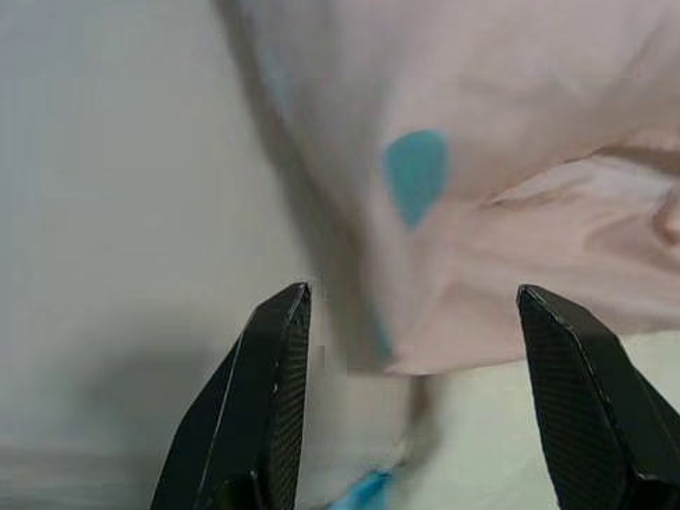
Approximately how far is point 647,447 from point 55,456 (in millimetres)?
293

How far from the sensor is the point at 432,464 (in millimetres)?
259

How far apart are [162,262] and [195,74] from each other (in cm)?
12.9

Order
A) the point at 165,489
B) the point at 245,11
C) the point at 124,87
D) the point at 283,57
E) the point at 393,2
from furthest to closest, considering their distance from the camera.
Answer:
the point at 124,87 > the point at 245,11 > the point at 283,57 > the point at 393,2 > the point at 165,489

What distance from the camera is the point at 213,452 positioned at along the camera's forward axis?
0.073 meters

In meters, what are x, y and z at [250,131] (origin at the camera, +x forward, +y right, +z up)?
(0.338, -0.053, 0.075)

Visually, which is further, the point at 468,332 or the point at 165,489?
the point at 468,332

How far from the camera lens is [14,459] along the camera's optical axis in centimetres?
29.0

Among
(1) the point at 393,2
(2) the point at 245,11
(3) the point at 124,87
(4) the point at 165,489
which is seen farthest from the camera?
(3) the point at 124,87

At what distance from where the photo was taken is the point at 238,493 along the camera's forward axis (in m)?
0.070

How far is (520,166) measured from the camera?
24.8 centimetres

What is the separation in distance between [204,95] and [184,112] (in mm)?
16

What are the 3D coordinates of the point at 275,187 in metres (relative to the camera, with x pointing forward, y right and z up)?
(0.324, -0.036, 0.039)

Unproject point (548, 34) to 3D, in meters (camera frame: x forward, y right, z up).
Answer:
(0.223, 0.087, 0.092)

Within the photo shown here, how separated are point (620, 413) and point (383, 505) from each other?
22.1 centimetres

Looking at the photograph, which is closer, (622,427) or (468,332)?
(622,427)

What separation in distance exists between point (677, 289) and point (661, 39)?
11.5 centimetres

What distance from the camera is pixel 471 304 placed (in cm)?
24.8

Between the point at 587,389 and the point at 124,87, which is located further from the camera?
the point at 124,87

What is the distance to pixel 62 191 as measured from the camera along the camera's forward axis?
1.070ft

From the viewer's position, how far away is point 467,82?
0.218 m

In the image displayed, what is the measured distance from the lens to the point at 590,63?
229 millimetres

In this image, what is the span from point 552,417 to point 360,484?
21.2 cm
